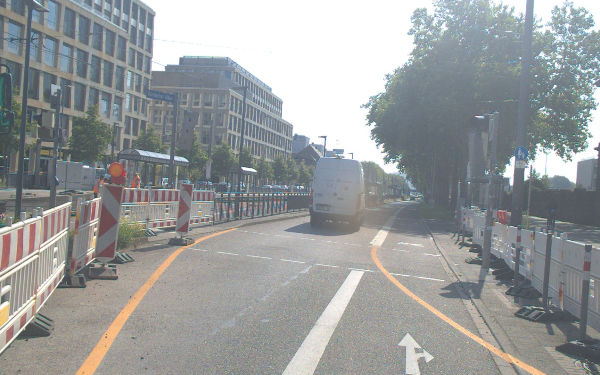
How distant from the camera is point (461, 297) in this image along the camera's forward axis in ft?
29.1

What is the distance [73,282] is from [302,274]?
3729mm

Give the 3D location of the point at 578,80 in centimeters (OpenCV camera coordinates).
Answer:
(2047, -753, 4123)

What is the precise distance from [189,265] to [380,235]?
11225 mm

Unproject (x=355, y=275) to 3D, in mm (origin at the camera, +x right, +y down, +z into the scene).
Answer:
(992, 1500, 10034)

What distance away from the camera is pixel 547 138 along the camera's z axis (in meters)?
46.5

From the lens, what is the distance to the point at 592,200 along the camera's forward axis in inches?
1582

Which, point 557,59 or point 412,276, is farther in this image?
point 557,59

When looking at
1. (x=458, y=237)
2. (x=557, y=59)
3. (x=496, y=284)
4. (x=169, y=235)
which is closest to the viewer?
(x=496, y=284)

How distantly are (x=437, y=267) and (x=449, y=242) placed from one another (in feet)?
24.4

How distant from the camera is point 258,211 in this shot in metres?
22.1

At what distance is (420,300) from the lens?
820cm

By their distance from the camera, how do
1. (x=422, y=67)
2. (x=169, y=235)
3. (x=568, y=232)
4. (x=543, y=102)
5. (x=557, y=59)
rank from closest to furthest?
(x=568, y=232) → (x=169, y=235) → (x=557, y=59) → (x=543, y=102) → (x=422, y=67)

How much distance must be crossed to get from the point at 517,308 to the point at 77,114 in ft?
210

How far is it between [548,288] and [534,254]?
1965 mm

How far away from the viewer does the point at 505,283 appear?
1043cm

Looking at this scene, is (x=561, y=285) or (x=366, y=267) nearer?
(x=561, y=285)

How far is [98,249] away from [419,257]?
8.67 metres

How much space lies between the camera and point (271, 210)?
949 inches

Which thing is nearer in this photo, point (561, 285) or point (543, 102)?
point (561, 285)

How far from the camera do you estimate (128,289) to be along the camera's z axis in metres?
7.54

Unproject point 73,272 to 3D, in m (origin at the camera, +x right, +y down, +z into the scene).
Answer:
(-2.96, 1.06, 7.31)

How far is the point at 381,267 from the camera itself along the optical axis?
445 inches
